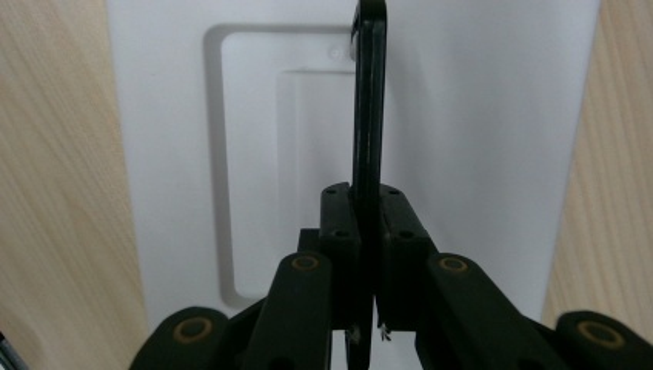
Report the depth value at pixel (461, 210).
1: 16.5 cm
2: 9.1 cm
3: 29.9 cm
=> 1
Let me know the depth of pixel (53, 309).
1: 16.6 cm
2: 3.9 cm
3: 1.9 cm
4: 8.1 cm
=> 1
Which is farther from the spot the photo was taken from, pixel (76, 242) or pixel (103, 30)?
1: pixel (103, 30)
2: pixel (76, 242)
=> 2
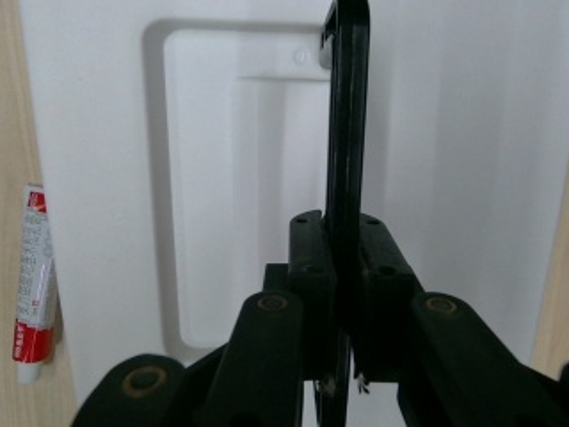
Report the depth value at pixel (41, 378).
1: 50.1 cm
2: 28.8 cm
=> 2
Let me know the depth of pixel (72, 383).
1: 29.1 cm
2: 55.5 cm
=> 1
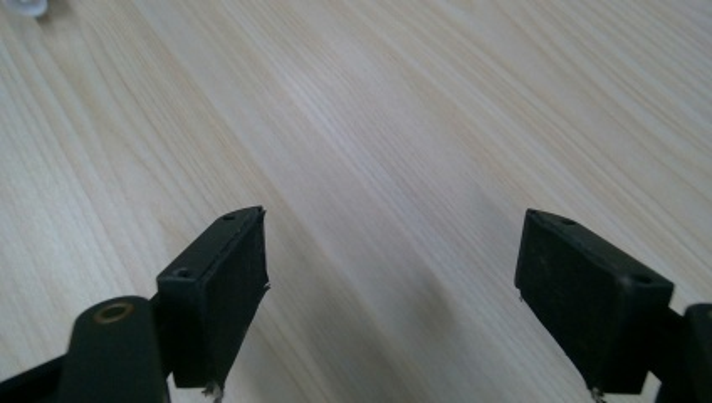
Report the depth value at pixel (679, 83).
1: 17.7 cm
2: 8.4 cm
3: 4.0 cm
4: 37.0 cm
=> 1
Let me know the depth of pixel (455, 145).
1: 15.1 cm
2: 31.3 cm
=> 1
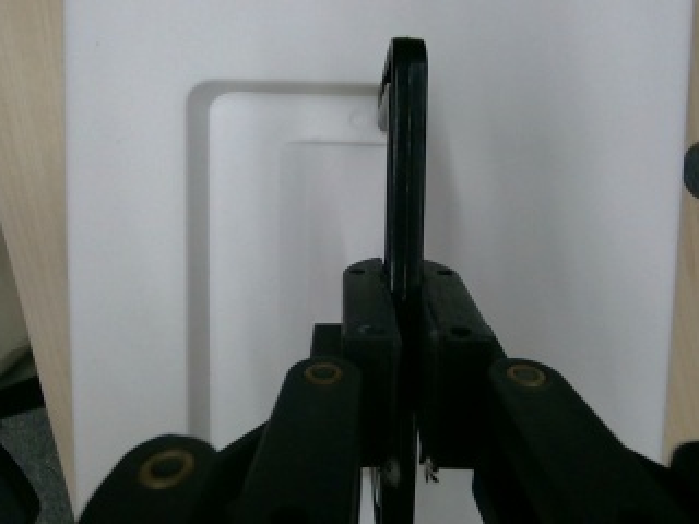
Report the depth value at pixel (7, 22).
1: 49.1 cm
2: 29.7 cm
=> 2
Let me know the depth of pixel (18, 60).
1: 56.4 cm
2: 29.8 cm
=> 2
